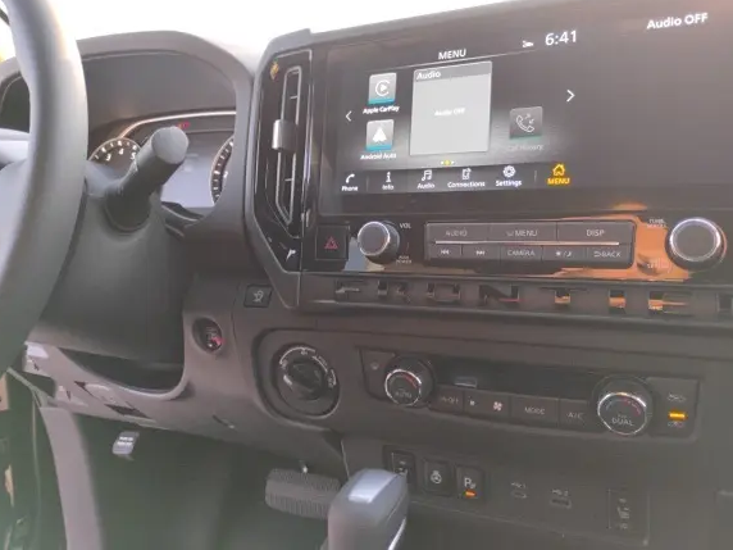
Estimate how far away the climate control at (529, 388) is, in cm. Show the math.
Opposite edges: (365, 380), (695, 409)
True span ≈ 22.1 cm
Apparent span = sqrt((695 - 365)^2 + (409 - 380)^2) = 331 px
Focal length ≈ 660 px
Distance = focal length * true span / apparent span = 660 * 22.1 / 331 = 44.1 cm
